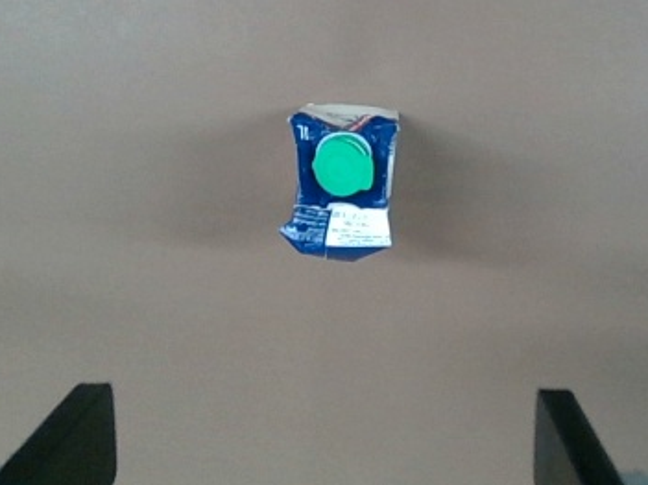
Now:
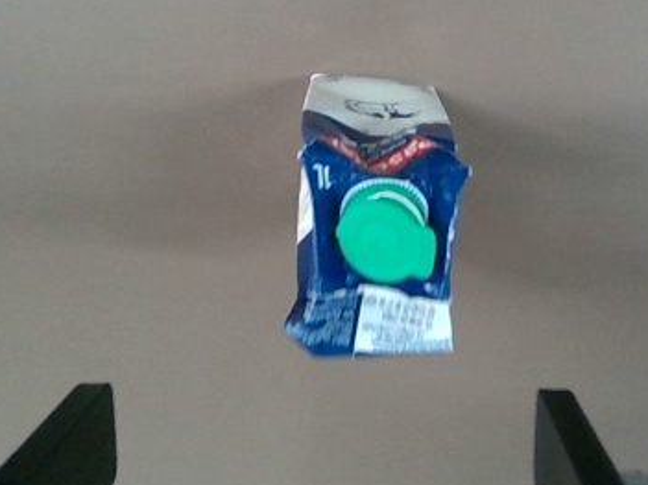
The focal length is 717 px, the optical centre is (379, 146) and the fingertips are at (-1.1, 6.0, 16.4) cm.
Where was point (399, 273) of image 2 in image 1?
[352, 189]
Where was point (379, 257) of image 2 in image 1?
[338, 178]
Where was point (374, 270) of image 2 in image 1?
[336, 189]
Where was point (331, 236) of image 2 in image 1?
[309, 169]
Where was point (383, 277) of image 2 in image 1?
[342, 193]
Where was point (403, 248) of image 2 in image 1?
[353, 170]
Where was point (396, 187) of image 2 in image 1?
[350, 136]
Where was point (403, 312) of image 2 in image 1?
[357, 220]
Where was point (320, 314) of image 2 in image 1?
[303, 220]
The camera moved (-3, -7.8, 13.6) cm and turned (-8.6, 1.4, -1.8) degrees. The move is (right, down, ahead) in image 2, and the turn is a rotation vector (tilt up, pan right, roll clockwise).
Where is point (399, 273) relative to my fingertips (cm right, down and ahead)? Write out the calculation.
Same point in image 1: (352, 189)
Lens distortion: small
With the camera's turn undone = (352, 189) rotated by (8.6, -1.4, 1.8) degrees = (335, 80)
Disparity in y = 80 − 273 = -193 px
Pixels from centre = 80 − 146 = -66 px
Depth = (focal length × move down − pixels from centre × move ahead) / disparity = (717 × (-7.8) − (-66) × 13.6) / (-193) = (-5592.6 − (-897.6)) / (-193) = -4695 / (-193) = 24.3 cm
Right of the camera = (x − centre x) × depth / focal length = (399 − 379) × 24.3 / 717 = 0.7 cm
Down from the camera = (y − centre y) × depth / focal length = (273 − 146) × 24.3 / 717 = 4.3 cm
Offset = (right, down, depth) − fingertips = (0.7, 4.3, 24.3) − (-1.1, 6.0, 16.4) = (1.8, -1.7, 7.9) cm
If I closed now, would that point be between the fingertips? no
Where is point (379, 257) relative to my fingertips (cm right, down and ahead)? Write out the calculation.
Same point in image 1: (338, 178)
Lens distortion: small
With the camera's turn undone = (338, 178) rotated by (8.6, -1.4, 1.8) degrees = (321, 68)
Disparity in y = 68 − 257 = -189 px
Pixels from centre = 68 − 146 = -78 px
Depth = (focal length × move down − pixels from centre × move ahead) / disparity = (717 × (-7.8) − (-78) × 13.6) / (-189) = (-5592.6 − (-1060.8)) / (-189) = -4531.8 / (-189) = 24.0 cm
Right of the camera = (x − centre x) × depth / focal length = (379 − 379) × 24.0 / 717 = 0.0 cm
Down from the camera = (y − centre y) × depth / focal length = (257 − 146) × 24.0 / 717 = 3.7 cm
Offset = (right, down, depth) − fingertips = (0.0, 3.7, 24.0) − (-1.1, 6.0, 16.4) = (1.1, -2.3, 7.6) cm
If I closed now, would that point be between the fingertips? no
